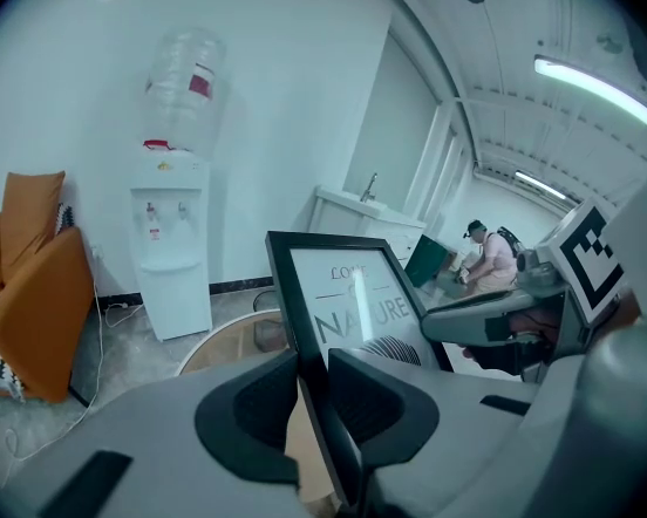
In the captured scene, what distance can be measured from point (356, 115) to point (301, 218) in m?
0.883

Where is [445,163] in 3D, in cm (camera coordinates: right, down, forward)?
(242.1, -188.5, 288.4)

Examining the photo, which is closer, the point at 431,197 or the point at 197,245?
the point at 197,245

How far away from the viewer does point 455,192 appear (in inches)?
139.24

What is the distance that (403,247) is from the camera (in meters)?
1.464

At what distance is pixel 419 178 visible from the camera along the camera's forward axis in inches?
94.63

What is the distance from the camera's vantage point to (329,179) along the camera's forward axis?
1.240 metres

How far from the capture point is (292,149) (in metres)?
0.951

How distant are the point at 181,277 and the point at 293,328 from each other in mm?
724

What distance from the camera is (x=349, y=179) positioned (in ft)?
5.139

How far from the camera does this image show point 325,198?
3.784 ft

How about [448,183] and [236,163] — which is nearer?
[236,163]

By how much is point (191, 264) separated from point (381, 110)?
6.519 feet

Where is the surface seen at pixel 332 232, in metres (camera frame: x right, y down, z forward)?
(0.060, -0.179, 1.182)

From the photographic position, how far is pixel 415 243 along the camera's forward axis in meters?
1.635

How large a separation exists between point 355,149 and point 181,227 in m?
1.491
